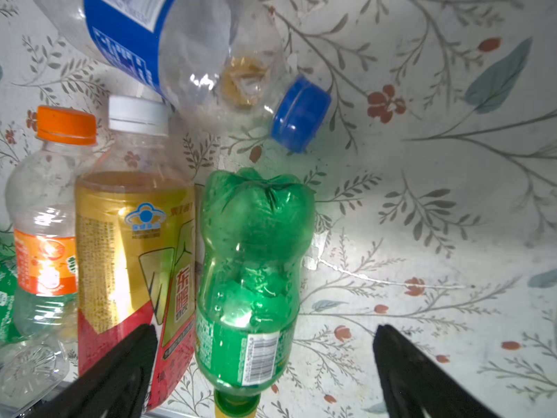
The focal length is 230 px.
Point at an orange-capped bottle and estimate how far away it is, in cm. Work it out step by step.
Location: (42, 180)
Edge pixels: (30, 335), (57, 107)
Apparent size = √((57 − 30)² + (335 − 107)²) = 230 px
True size ≈ 14.9 cm
Distance from the camera = focal length × true size ÷ apparent size = 230 × 14.9 ÷ 230 = 14.9 cm
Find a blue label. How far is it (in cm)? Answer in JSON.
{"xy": [125, 23], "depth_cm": 9.9}
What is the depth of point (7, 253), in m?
0.26
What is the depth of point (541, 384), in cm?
13.8
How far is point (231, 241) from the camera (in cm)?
10.9
